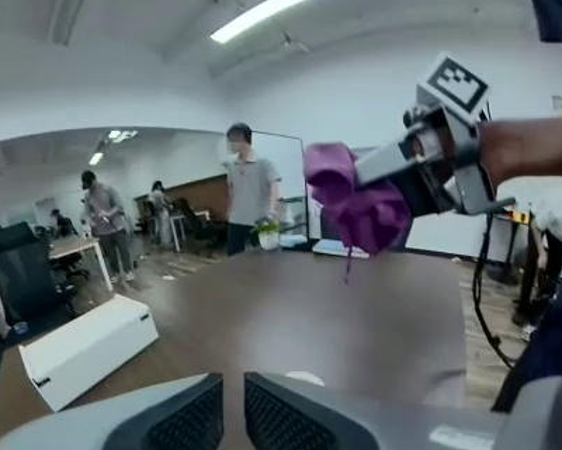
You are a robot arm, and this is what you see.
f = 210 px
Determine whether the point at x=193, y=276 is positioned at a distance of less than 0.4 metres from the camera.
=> No
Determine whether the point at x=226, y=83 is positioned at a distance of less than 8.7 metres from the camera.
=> Yes
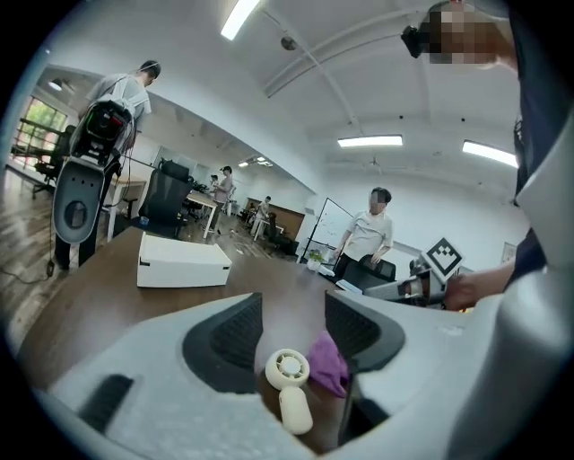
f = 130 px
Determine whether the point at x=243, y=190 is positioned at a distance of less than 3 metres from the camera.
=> No
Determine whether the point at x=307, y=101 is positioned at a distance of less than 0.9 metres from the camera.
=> No
